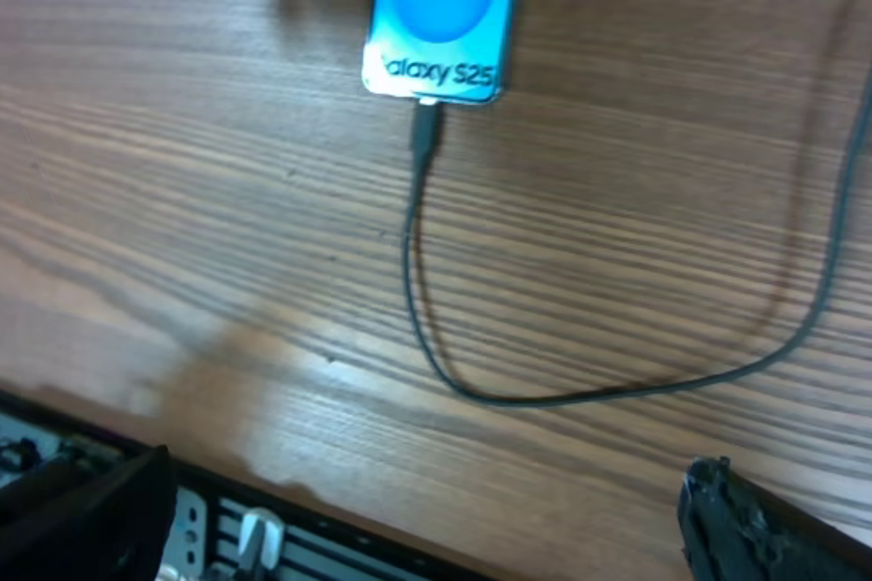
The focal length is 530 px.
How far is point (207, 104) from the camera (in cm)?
30.1
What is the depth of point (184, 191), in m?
0.319
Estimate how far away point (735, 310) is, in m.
0.241
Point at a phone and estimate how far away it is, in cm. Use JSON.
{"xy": [436, 49], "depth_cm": 24.9}
